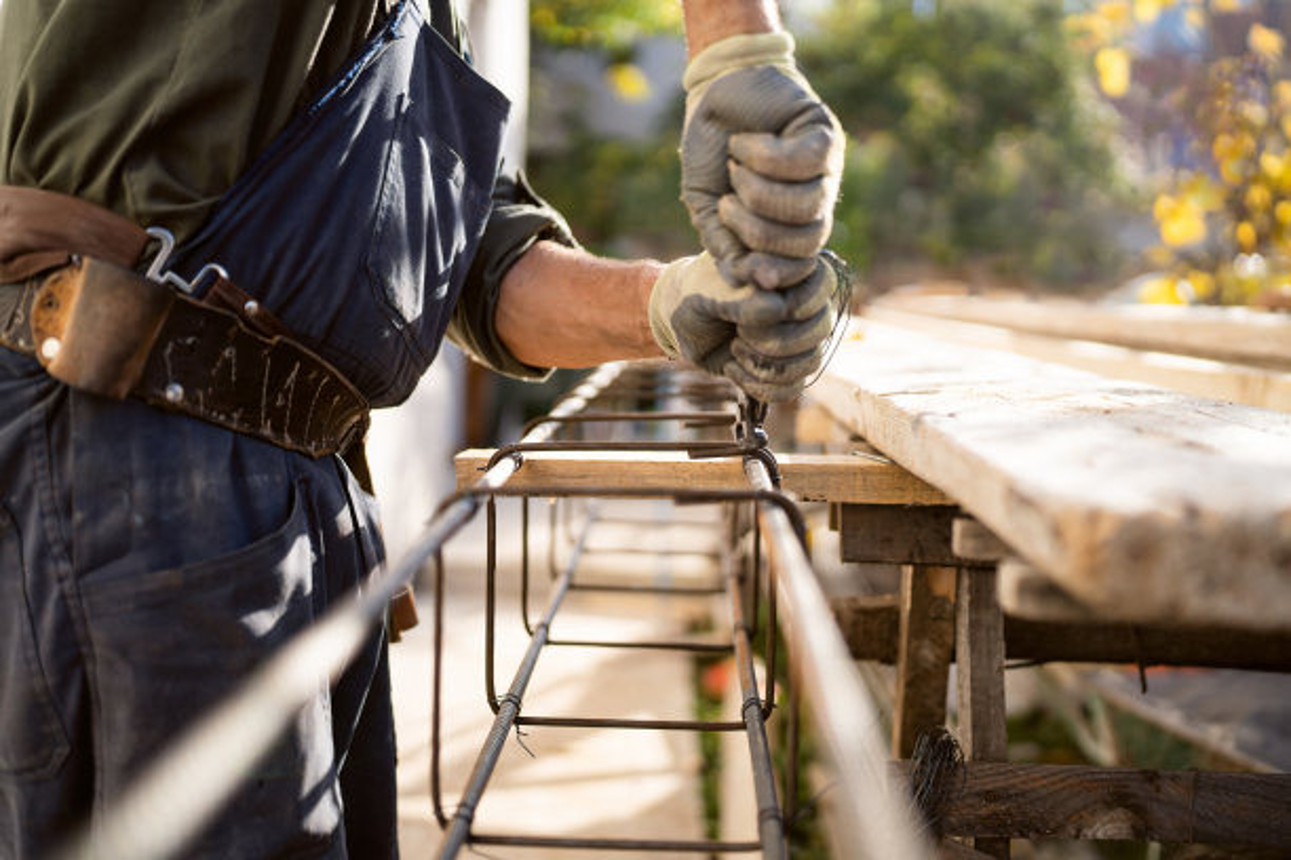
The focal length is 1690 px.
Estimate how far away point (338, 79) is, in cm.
119.9
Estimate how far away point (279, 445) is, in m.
1.186
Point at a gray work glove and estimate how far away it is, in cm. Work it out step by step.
Pixel: (758, 161)
Opposite edges: (741, 36), (775, 285)
Apparent size = √((775 - 741)² + (285 - 36)²) = 251 px
Real size ≈ 16.0 cm
Distance from the camera = focal length · real size / apparent size = 1690 · 16.0 / 251 = 107.7 cm
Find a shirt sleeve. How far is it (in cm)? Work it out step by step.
Pixel: (494, 266)
Opposite edges: (482, 363), (524, 176)
Apparent size = √((524 - 482)² + (363 - 176)²) = 192 px
Real size ≈ 16.1 cm
Distance from the camera = focal length · real size / apparent size = 1690 · 16.1 / 192 = 141.7 cm
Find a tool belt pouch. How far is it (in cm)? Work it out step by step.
Pixel: (98, 325)
Opposite edges: (49, 374), (146, 279)
Apparent size = √((146 - 49)² + (374 - 279)²) = 136 px
Real size ≈ 8.7 cm
Distance from the camera = focal length · real size / apparent size = 1690 · 8.7 / 136 = 108.1 cm
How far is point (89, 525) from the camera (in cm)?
109.7
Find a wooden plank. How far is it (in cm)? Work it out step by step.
Pixel: (711, 475)
Opposite edges: (454, 462), (948, 500)
Apparent size = √((948 - 454)² + (500 - 462)²) = 495 px
Real size ≈ 38.0 cm
Distance from the camera = focal length · real size / apparent size = 1690 · 38.0 / 495 = 129.7 cm
